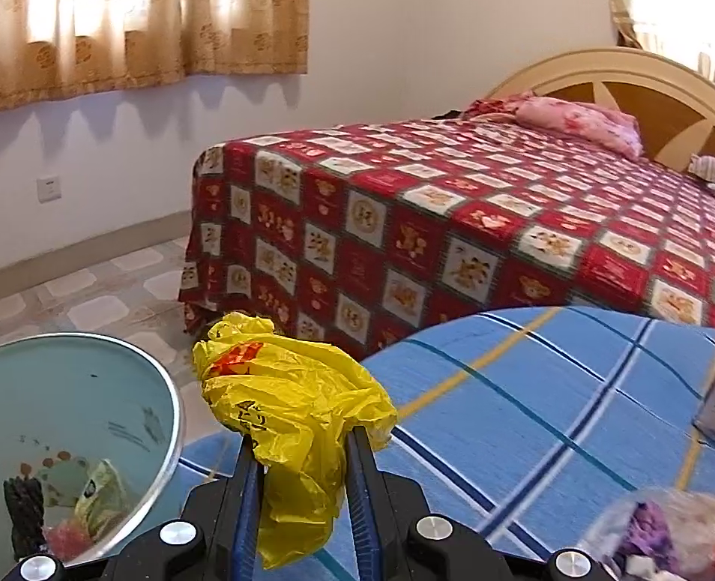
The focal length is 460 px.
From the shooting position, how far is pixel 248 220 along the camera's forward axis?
38.68 inches

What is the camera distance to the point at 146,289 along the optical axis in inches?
59.48

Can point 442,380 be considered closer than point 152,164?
Yes

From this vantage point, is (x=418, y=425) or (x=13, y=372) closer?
(x=418, y=425)

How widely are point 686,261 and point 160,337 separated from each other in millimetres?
1315

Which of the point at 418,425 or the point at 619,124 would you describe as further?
the point at 619,124

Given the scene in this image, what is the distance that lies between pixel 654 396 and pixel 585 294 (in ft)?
0.91

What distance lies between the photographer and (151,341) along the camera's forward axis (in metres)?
1.26

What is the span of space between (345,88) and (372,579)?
8.544 feet

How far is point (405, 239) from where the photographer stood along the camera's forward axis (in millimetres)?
720

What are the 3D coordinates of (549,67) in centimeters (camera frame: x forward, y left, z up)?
(218.1, -108.3, 123.0)

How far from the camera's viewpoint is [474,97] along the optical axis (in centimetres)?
255.9

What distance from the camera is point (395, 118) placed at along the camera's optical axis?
282.7 centimetres

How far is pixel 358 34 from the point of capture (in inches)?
90.41

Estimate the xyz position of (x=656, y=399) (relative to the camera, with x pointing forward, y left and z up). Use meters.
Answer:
(0.290, -0.230, -0.075)

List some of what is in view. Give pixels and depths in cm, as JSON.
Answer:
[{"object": "blue checked cloth", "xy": [530, 393], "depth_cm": 28.1}, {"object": "greenish packet", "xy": [103, 490], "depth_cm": 30.7}, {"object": "red patterned cover", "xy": [455, 212], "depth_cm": 65.9}, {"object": "crumpled yellow plastic bag", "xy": [297, 415], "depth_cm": 11.2}]

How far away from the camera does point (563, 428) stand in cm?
25.6

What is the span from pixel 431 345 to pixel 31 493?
0.35m
